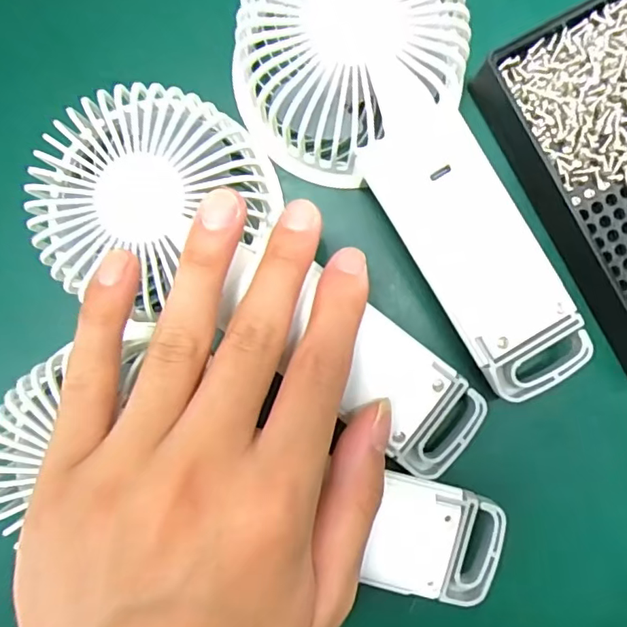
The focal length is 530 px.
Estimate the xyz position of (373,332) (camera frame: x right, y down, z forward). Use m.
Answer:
(0.022, 0.007, 0.189)

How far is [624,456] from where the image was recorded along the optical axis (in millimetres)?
208

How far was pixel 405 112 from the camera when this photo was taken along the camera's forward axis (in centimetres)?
17.9

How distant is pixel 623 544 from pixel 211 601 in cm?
16.6

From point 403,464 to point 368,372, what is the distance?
3.8 cm

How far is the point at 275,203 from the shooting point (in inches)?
8.22

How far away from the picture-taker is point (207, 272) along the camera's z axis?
0.527ft

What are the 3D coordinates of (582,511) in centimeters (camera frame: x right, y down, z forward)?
(10.7, 7.8, 20.9)

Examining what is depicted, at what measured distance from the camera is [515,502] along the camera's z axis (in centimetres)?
20.7

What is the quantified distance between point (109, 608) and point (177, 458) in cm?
4.0

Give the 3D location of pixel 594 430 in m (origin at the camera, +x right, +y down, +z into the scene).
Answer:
(0.111, 0.047, 0.209)

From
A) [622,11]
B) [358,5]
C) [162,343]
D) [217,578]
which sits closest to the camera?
[217,578]

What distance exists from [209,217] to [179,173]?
0.024m

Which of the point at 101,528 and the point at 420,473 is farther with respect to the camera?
the point at 420,473

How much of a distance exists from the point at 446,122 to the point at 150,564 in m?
0.164

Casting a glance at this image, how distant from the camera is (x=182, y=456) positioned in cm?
14.1

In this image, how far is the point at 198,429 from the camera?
0.147 meters

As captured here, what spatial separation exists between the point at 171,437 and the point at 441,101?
0.139 meters

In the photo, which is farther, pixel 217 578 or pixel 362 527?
pixel 362 527

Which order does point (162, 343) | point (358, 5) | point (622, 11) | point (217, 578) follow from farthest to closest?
point (622, 11) → point (358, 5) → point (162, 343) → point (217, 578)

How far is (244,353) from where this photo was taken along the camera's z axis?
0.509ft

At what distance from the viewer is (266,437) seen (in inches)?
5.79

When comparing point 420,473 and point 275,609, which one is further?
point 420,473
